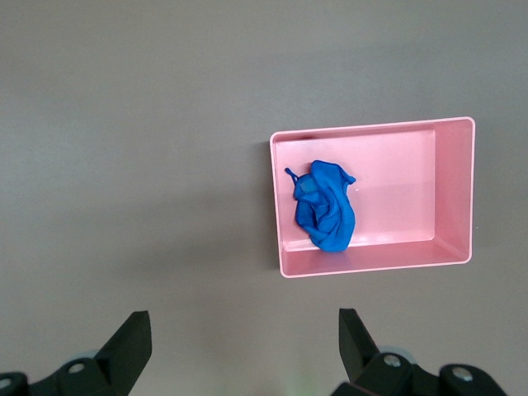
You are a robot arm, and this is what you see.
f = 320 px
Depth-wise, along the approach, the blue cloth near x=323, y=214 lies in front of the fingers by 42.2 cm.
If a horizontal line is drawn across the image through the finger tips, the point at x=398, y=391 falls below it.
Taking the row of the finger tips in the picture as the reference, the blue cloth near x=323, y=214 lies above it.
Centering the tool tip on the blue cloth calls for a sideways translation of 12.1 cm right.
